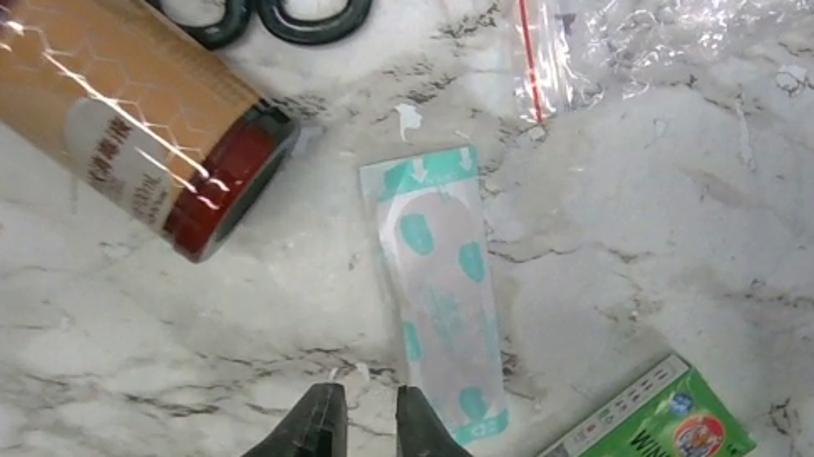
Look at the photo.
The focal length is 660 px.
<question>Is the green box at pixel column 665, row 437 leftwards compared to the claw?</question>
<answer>no</answer>
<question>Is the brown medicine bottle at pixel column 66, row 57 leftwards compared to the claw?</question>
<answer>yes</answer>
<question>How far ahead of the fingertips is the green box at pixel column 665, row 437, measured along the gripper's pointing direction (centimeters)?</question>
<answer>1.3</answer>
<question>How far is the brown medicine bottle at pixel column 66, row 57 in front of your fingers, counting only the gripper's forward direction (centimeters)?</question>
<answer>5.0</answer>
